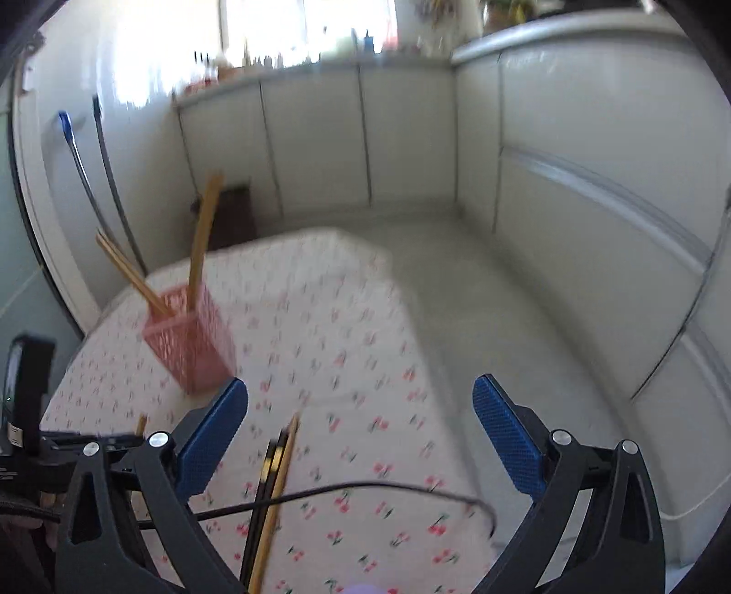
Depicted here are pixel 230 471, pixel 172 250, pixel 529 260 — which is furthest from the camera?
pixel 172 250

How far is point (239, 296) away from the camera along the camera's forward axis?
40.8cm

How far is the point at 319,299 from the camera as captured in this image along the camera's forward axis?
0.387 metres

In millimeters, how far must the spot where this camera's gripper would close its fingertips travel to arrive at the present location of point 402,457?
122

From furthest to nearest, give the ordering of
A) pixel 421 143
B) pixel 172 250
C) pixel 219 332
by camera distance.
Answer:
pixel 421 143, pixel 172 250, pixel 219 332

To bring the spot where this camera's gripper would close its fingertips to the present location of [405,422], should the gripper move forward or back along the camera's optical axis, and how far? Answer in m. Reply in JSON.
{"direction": "forward", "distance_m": 0.101}

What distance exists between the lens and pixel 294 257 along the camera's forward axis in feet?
1.592

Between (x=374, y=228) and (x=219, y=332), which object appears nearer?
(x=219, y=332)

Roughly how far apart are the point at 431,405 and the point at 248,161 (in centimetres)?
118.9

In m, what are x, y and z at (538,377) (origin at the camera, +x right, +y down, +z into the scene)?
(0.394, 0.167, 0.519)

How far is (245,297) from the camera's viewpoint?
0.403 metres

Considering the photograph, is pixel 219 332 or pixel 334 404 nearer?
pixel 334 404

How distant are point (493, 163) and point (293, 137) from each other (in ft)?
2.550

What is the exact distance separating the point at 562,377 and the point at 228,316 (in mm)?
676

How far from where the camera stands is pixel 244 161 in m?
1.030

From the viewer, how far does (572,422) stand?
16.23 inches

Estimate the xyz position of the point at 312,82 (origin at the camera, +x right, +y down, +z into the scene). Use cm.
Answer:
(-19.2, -86.6, 85.2)

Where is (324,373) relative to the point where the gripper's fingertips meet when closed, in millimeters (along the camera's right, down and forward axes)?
(-39, 38, 156)

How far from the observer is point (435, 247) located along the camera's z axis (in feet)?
3.334

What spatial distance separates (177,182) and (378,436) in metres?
1.219

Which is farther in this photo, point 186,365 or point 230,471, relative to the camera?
point 186,365

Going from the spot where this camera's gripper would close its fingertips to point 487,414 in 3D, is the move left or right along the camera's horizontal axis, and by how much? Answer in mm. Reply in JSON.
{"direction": "right", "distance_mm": 46}

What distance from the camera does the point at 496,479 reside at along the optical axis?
0.371 meters

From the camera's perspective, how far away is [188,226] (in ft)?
3.361

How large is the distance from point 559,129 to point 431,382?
23.86 inches

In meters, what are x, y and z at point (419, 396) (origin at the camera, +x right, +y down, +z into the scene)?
(0.056, 0.090, 0.254)

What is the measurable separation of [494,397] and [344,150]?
116.8cm
